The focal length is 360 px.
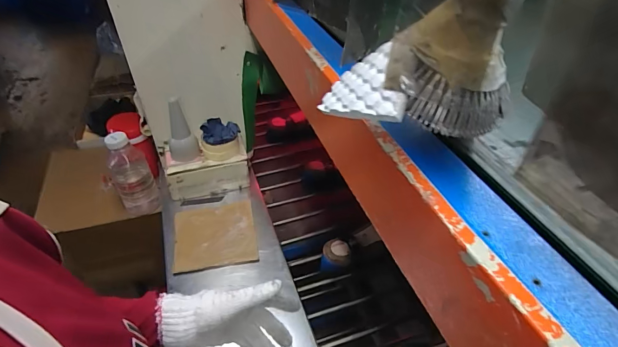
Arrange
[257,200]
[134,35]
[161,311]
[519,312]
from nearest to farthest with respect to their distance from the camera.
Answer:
[519,312] → [161,311] → [134,35] → [257,200]

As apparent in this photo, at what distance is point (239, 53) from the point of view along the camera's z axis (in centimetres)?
83.2

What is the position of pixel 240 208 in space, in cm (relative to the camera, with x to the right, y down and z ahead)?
(-16.3, 8.5, 86.7)

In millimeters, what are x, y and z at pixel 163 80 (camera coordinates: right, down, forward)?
(-315, -201, 788)

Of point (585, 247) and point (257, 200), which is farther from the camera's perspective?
point (257, 200)

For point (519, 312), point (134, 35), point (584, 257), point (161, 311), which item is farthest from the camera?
point (134, 35)

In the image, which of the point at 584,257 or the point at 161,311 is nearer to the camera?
the point at 584,257

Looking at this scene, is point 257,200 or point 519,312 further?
point 257,200

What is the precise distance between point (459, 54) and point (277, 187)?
839 mm

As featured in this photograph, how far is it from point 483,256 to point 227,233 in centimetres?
67.2

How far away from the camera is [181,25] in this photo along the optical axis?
0.739 m

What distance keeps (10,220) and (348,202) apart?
77.8 cm

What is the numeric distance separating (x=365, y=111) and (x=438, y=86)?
4.7 cm

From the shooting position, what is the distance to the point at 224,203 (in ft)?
2.968

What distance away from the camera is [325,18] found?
1.220ft

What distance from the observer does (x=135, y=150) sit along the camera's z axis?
920 millimetres

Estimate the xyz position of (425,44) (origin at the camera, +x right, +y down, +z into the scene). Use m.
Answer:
(0.071, -0.079, 0.222)

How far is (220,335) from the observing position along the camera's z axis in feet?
1.503

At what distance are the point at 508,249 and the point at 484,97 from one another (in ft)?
0.310

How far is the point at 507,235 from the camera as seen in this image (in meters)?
0.224

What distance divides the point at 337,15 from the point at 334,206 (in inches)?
26.36

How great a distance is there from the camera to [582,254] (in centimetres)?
21.5

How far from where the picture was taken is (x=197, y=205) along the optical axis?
883 millimetres
